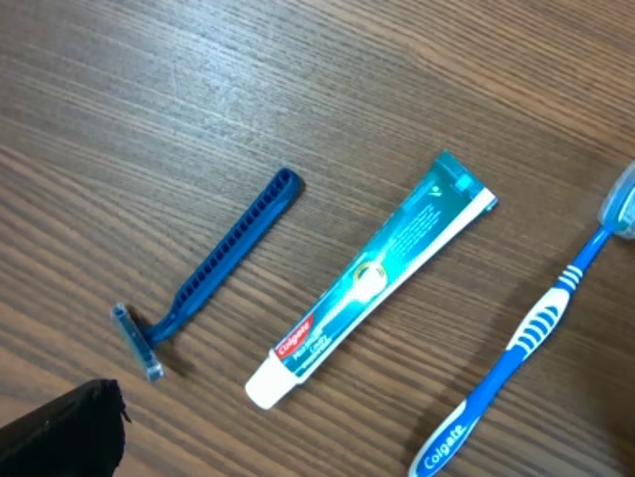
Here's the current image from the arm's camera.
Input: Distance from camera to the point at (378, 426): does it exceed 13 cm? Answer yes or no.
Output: yes
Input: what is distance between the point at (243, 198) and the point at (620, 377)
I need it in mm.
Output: The vector from the point at (243, 198) to the point at (620, 377) has a length of 203 mm.
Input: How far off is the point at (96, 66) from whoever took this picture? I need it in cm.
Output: The range from the camera to the point at (96, 66) is 27.4 cm.
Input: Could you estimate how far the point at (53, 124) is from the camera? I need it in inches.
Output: The estimated depth of the point at (53, 124) from the camera is 11.0 in.
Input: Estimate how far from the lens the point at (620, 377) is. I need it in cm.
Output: The camera is separated from the point at (620, 377) by 24.5 cm.
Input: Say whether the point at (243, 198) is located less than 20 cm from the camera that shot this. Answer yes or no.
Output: no
